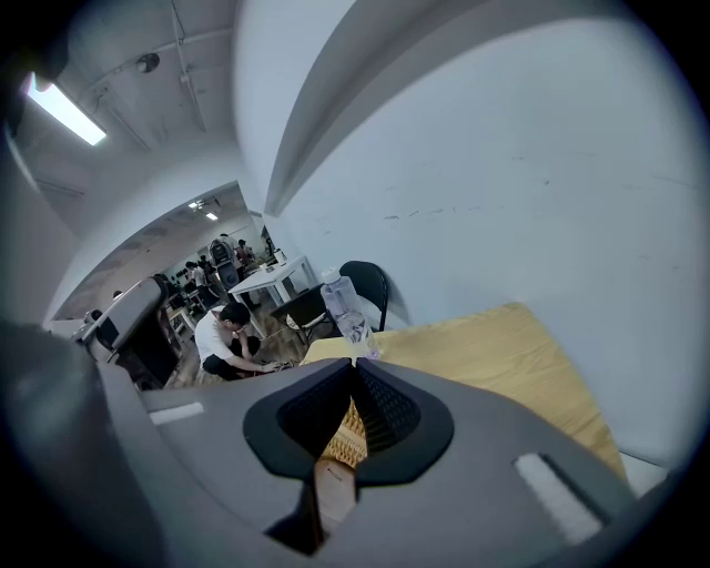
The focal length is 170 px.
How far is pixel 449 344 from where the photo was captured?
0.33m

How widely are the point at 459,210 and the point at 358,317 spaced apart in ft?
1.18

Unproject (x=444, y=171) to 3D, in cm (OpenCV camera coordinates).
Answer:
(21.3, -26.3, 34.5)

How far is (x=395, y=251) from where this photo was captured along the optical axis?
0.64 m

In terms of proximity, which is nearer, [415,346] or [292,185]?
[415,346]

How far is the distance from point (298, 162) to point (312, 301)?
91.7cm

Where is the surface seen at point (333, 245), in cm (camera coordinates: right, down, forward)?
(-16.1, -21.7, 109.1)

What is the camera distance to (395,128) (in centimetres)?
37.0

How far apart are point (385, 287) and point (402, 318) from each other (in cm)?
22.2

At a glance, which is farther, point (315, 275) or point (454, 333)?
point (315, 275)

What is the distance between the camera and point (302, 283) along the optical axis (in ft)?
8.33

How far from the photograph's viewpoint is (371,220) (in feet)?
2.19

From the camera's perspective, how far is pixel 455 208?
14.70 inches

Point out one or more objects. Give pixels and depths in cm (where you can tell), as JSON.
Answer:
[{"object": "wicker", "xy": [354, 435]}, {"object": "bottle", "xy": [345, 306], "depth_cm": 31.9}]

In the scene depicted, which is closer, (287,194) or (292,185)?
(292,185)

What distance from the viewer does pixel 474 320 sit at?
0.35 meters

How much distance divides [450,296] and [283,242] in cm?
234.1

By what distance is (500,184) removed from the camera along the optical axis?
0.850ft
